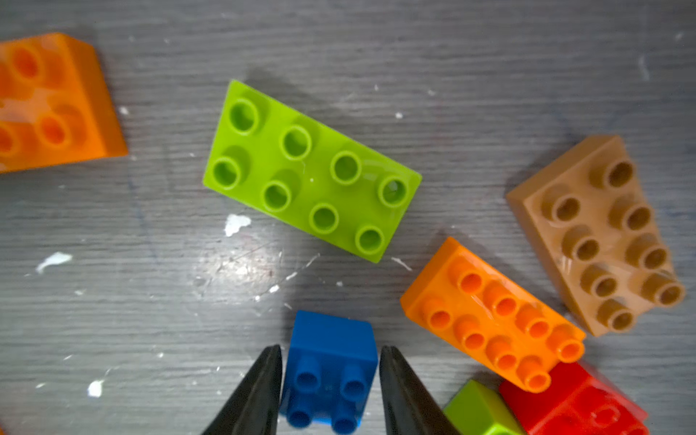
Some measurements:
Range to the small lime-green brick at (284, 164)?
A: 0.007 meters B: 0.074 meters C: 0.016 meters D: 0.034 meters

B: 0.074 meters

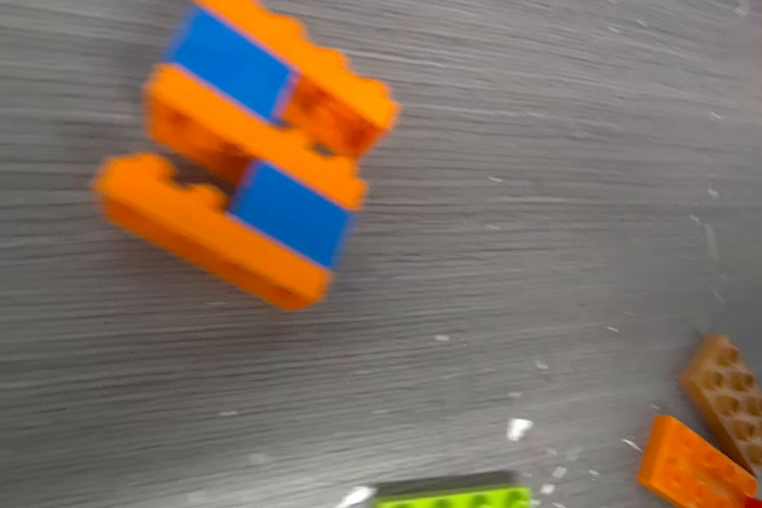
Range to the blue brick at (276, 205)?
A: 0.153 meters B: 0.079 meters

A: 0.153 meters

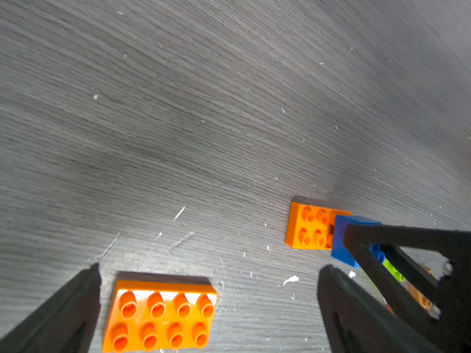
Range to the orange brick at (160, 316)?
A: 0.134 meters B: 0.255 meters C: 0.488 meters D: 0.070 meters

A: 0.134 meters

